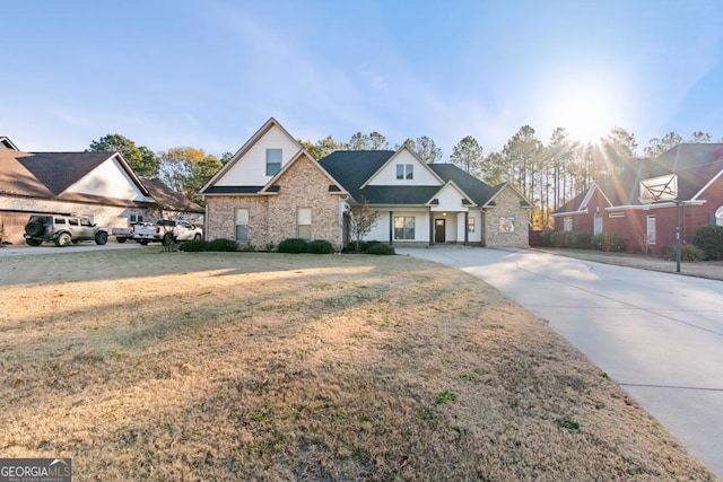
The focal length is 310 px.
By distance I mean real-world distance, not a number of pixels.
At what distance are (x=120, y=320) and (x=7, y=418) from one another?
2.66 meters

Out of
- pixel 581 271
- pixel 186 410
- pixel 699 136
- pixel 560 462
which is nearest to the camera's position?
pixel 560 462

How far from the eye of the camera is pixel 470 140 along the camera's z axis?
41.8 metres

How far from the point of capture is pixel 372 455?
2109 millimetres

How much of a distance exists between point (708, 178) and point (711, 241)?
512 centimetres

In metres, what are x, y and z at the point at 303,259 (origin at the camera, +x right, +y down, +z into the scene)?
(-2.69, 0.84, 14.55)

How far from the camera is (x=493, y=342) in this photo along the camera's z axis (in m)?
4.21

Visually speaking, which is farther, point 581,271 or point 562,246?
point 562,246

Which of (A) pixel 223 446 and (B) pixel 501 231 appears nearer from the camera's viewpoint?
(A) pixel 223 446

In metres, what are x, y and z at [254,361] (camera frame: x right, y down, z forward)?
(-1.17, 1.33, 3.46)

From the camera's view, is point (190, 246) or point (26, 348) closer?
point (26, 348)

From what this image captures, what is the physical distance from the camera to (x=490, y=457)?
6.89 ft

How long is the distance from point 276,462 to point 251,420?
52 cm

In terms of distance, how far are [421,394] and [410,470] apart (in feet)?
2.97

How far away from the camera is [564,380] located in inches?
127

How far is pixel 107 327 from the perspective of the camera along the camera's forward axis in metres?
4.54

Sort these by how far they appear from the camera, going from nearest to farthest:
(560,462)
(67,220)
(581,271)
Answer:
(560,462), (581,271), (67,220)

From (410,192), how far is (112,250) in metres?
19.6

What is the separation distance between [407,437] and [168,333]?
11.8 feet

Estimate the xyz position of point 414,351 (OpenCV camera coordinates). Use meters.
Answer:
(0.64, 1.35, 3.84)

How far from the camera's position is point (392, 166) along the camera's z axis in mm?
25031

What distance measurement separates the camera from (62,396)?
9.05 feet

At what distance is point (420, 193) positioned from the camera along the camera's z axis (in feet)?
79.2
